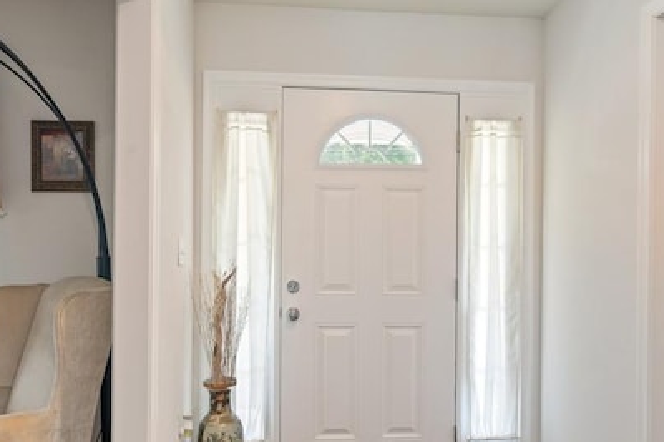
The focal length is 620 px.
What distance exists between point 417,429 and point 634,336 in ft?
4.38

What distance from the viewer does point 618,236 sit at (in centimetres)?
261

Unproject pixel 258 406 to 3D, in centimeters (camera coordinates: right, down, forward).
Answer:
(-39, 99, 323)

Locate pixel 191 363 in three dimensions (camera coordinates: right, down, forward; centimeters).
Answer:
(-73, 74, 317)

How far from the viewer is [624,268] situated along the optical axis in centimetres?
255

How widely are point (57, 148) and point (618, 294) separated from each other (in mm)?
2746

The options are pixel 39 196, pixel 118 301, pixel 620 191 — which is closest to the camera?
pixel 118 301

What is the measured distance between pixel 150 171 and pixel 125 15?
56 centimetres

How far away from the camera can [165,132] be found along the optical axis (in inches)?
97.8

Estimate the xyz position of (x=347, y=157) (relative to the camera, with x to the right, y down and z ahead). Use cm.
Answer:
(9, -34, 341)

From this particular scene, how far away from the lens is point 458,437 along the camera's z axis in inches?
131

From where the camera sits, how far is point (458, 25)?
3.47 m

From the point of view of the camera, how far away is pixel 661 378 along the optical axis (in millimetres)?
2352

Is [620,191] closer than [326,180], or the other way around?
[620,191]

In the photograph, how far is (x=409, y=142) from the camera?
3440 mm

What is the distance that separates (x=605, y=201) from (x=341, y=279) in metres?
1.36

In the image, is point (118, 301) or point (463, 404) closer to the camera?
point (118, 301)

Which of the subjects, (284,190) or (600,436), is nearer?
(600,436)

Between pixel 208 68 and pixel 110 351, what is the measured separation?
1587 mm

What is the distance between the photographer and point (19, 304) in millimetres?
2791

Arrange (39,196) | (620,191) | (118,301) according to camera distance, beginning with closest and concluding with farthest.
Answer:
(118,301) < (620,191) < (39,196)

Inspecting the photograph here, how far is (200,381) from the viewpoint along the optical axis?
127 inches

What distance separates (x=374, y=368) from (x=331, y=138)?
127 centimetres
